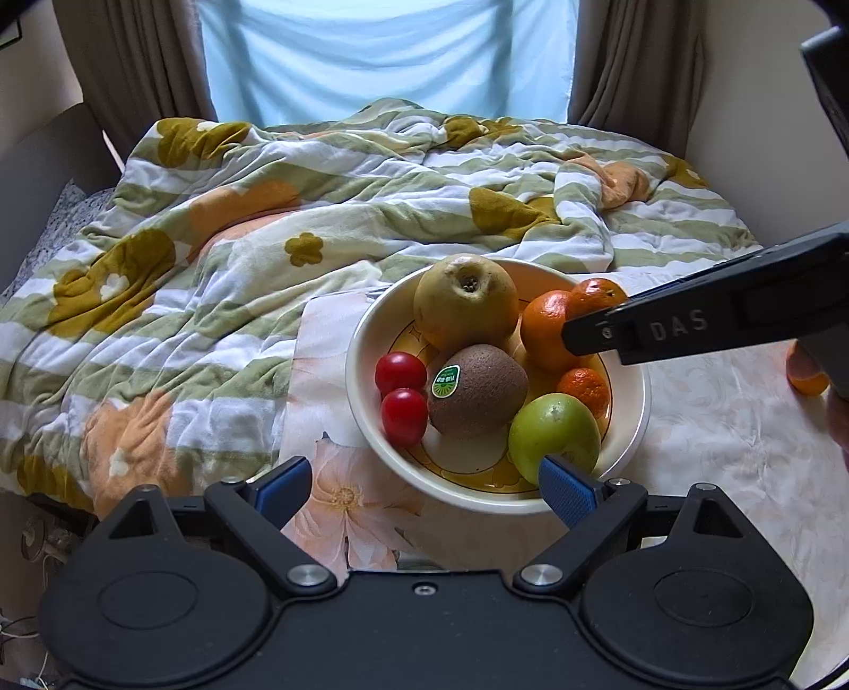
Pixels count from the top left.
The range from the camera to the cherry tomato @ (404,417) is 221 mm.
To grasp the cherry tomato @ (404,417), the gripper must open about 26 mm.
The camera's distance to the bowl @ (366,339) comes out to 257 mm.
